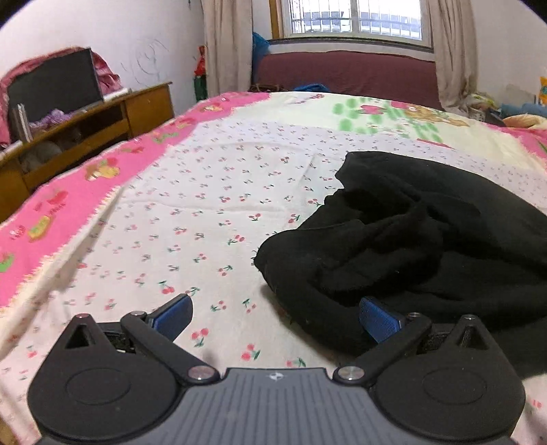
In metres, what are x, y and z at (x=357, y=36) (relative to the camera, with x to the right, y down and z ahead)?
(0.710, -1.725, 1.619)

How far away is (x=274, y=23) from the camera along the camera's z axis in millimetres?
1739

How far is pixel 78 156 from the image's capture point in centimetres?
85.7

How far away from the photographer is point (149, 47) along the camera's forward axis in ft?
4.673

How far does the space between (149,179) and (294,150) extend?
0.263m

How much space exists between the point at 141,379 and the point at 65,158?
1.219m

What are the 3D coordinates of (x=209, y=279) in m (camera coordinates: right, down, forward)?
(-0.061, 0.039, 0.229)

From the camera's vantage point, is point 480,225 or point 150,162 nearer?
point 480,225

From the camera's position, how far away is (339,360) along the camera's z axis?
6.23 inches

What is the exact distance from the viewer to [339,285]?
0.173m

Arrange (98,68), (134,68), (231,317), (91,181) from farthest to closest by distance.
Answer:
(134,68) → (98,68) → (91,181) → (231,317)

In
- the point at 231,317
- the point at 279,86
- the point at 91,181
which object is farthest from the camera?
the point at 279,86

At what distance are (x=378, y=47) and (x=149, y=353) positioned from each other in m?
2.389

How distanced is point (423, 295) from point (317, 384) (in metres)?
0.165

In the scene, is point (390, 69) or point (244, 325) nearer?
point (244, 325)

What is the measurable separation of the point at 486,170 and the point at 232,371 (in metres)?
0.627

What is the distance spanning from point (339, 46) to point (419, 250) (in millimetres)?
2267

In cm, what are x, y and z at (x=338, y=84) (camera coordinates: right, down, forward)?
(51.5, -123.3, 175.7)

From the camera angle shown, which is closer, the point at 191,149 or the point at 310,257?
the point at 310,257

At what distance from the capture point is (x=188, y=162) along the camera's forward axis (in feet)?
1.426

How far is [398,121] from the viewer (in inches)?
25.65

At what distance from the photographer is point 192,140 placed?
1.732 ft

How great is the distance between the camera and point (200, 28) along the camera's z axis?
5.890 ft
